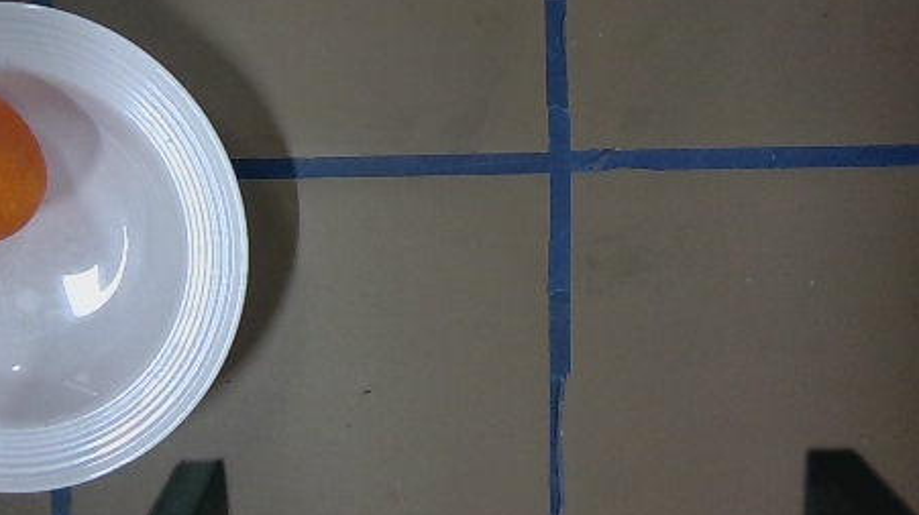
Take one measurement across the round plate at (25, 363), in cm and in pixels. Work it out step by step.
Physical size ≈ 22.3 cm
Opposite edges: (15, 5), (15, 489)
Apparent size = 489 − 5 = 484 px
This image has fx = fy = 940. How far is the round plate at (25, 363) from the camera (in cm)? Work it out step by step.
Distance from the camera = focal length × physical size / apparent size = 940 × 22.3 / 484 = 43.3 cm
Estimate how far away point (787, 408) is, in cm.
45.0
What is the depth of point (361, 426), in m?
0.455
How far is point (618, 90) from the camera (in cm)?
44.1
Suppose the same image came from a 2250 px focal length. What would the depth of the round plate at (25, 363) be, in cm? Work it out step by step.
Distance from the camera = focal length × physical size / apparent size = 2250 × 22.3 / 484 = 103.7 cm
